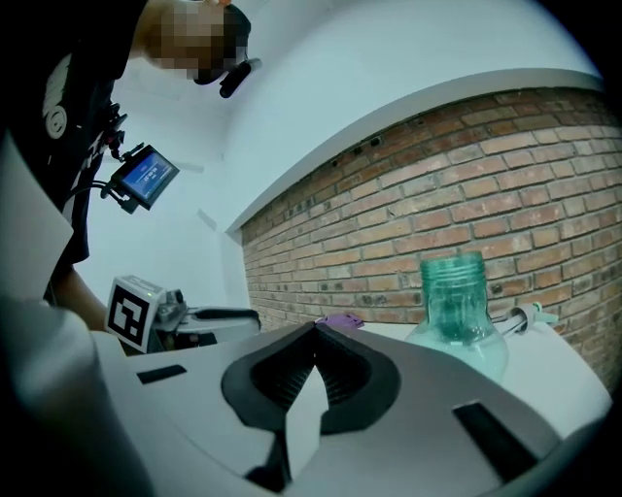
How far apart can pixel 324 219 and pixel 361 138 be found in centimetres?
36.3

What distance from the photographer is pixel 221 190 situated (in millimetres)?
1307

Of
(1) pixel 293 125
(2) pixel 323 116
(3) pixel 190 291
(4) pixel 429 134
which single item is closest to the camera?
(4) pixel 429 134

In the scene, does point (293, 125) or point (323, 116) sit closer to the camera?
point (323, 116)

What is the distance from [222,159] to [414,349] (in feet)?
6.667

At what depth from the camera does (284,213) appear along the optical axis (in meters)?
0.845

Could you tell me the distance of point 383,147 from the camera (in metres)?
0.454

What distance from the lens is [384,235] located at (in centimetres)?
47.6

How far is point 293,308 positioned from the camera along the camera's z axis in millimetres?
812

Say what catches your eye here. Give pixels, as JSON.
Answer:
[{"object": "tall jar", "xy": [455, 301]}]

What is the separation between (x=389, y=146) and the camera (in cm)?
43.9

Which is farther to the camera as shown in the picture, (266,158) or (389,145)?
(266,158)

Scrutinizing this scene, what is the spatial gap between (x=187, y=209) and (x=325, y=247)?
1.358 metres

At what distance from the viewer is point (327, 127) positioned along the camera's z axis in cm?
44.7

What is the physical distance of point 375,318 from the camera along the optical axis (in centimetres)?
49.7

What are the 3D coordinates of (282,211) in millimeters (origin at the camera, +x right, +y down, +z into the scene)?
(-191, -235, 860)

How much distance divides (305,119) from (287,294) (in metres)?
0.909

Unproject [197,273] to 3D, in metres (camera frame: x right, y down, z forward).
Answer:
(-1.038, 0.207, 1.108)
